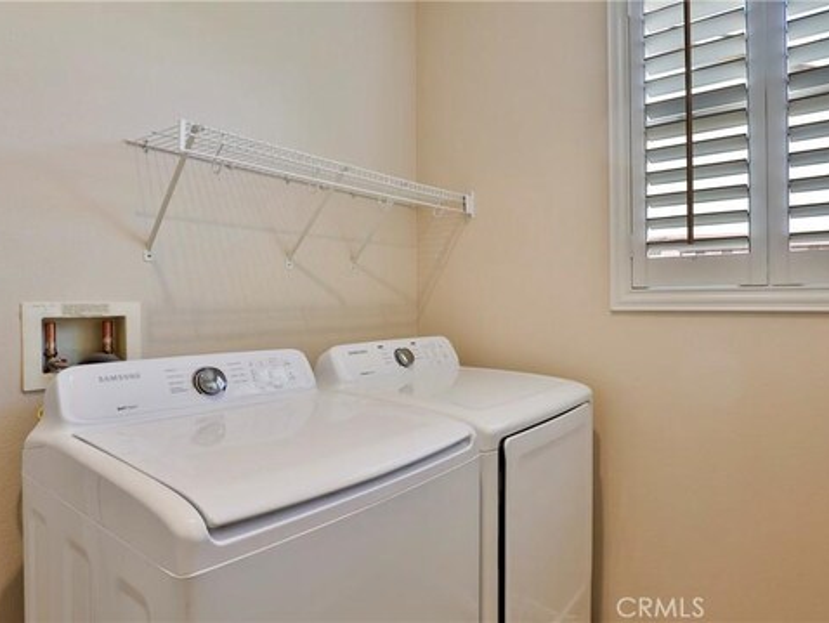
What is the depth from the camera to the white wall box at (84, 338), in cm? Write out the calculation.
Edge pixels: (20, 347), (142, 347)
Real span across the line of sight: about 28.5 cm
Span in the image = 142 - 20 = 122 px
Focal length: about 510 px
Distance = focal length * real span / span in the image = 510 * 28.5 / 122 = 119.1 cm
